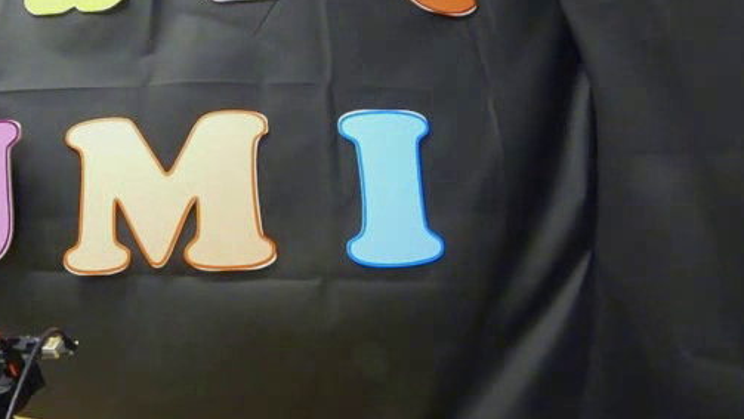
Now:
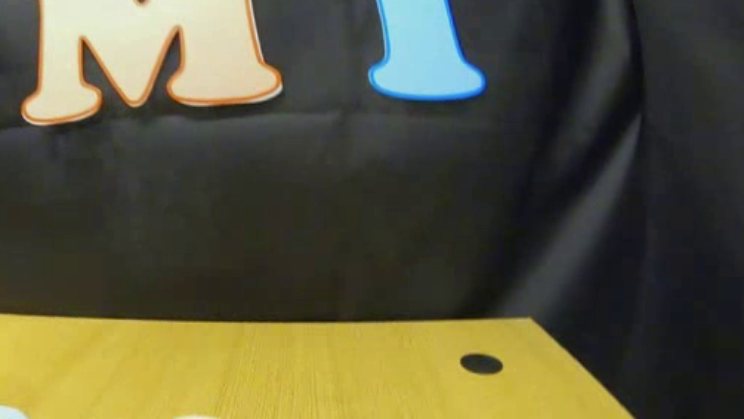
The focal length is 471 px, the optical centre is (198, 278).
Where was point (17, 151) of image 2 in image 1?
[56, 291]
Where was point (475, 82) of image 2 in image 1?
[435, 248]
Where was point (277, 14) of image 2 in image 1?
[277, 188]
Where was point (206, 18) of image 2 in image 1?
[219, 191]
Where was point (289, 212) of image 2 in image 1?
[275, 356]
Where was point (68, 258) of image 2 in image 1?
[94, 381]
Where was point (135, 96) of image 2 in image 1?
[157, 259]
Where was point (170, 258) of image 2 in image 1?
[178, 388]
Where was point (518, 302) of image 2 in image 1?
out of view
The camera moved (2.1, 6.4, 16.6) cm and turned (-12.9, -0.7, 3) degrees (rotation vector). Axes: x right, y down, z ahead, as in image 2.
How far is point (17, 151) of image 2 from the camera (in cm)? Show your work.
Match in image 1: (56, 291)
Lens distortion: too large to triangulate
Estimated depth ≈ 62.6 cm
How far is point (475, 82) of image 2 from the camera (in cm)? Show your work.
Match in image 1: (435, 248)
Lens distortion: too large to triangulate
Estimated depth ≈ 51.6 cm
